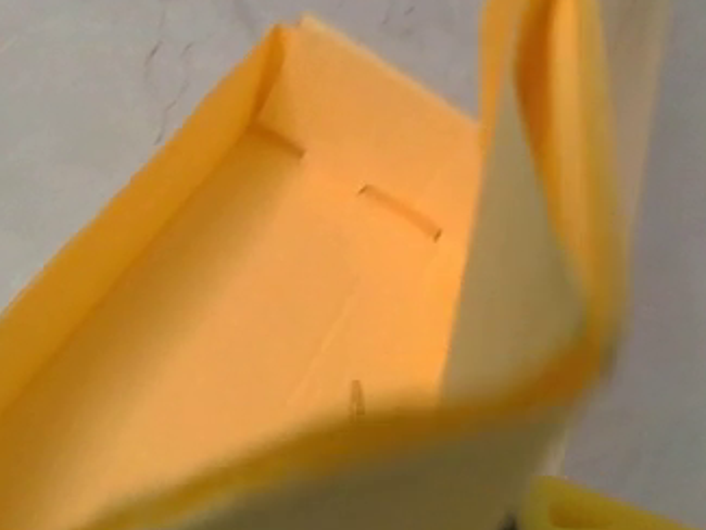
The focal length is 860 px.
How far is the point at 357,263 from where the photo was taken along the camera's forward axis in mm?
229

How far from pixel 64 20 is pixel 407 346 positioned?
0.133 meters

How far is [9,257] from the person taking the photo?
0.711 feet

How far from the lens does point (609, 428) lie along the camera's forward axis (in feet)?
0.784

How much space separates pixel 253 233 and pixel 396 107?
5.0 cm

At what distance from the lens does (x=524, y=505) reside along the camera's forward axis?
8.0cm

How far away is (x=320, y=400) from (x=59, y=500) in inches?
2.41

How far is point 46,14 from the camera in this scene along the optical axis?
0.793 ft

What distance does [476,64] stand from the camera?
0.273 metres

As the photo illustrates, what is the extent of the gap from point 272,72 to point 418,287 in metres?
0.068

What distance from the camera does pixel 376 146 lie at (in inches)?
8.84

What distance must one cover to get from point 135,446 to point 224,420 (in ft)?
0.067

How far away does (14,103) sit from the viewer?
9.07 inches

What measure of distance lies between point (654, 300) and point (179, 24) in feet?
0.543

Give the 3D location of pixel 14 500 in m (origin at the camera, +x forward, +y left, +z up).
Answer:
(0.190, 0.071, -0.050)

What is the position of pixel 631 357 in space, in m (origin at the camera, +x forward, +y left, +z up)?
(0.248, -0.082, -0.027)

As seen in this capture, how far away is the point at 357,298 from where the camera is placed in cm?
22.6

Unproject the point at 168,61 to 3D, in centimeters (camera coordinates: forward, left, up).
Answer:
(24.6, 5.3, 5.9)
